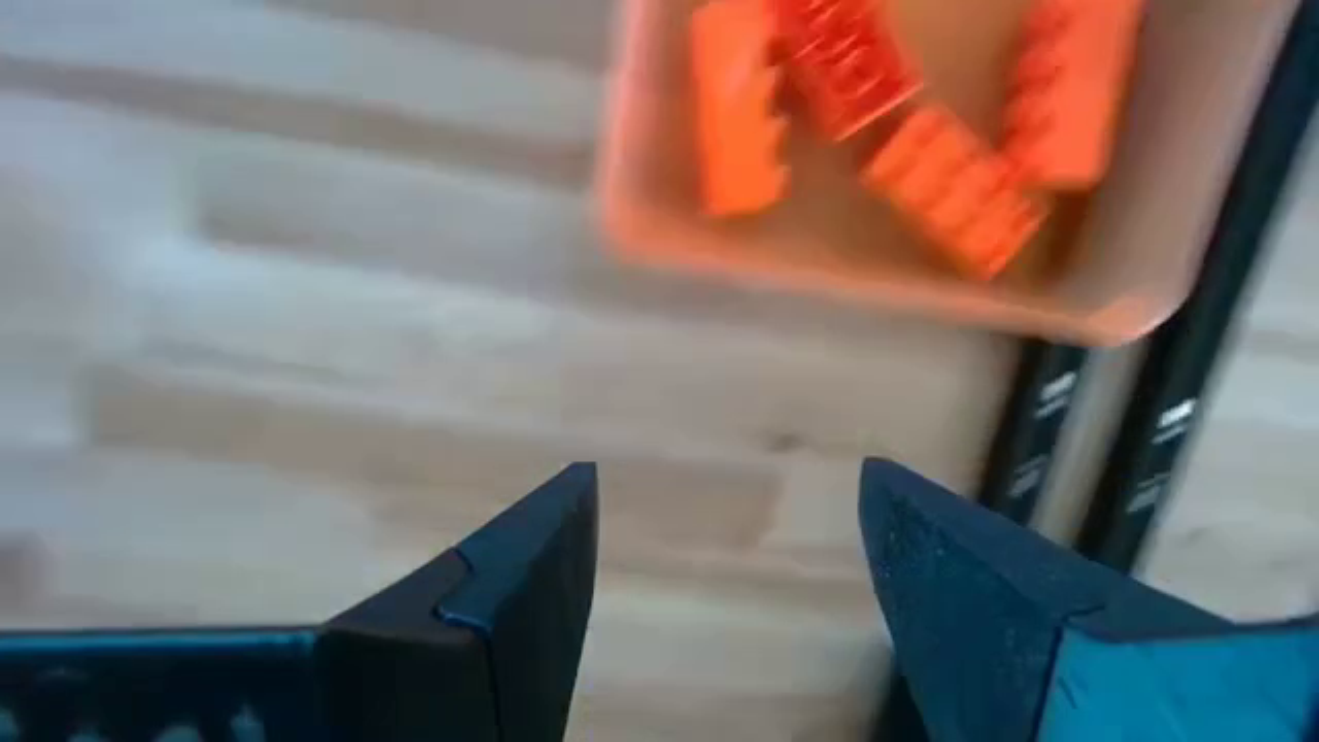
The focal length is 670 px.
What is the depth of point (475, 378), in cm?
27.5
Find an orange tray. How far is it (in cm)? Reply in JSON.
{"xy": [1093, 287], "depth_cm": 24.0}
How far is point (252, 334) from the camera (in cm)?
26.5
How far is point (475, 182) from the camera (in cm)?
25.5
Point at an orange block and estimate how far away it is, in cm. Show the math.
Pixel: (936, 167)
Opposite edges: (894, 135), (1020, 247)
Span in pixels = √((1020 − 894)² + (247 − 135)²) = 169 px
Real span ≈ 6.3 cm
Distance = focal length × real span ÷ span in pixels = 670 × 6.3 ÷ 169 = 25.0 cm
